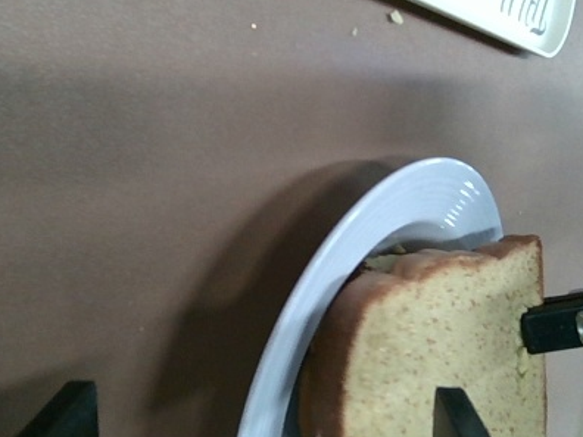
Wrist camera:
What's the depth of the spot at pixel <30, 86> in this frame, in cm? 15
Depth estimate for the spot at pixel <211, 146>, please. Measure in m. 0.20
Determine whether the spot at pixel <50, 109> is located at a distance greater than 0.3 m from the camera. no
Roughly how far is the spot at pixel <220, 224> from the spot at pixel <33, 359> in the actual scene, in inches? 3
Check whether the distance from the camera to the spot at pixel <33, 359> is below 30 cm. yes
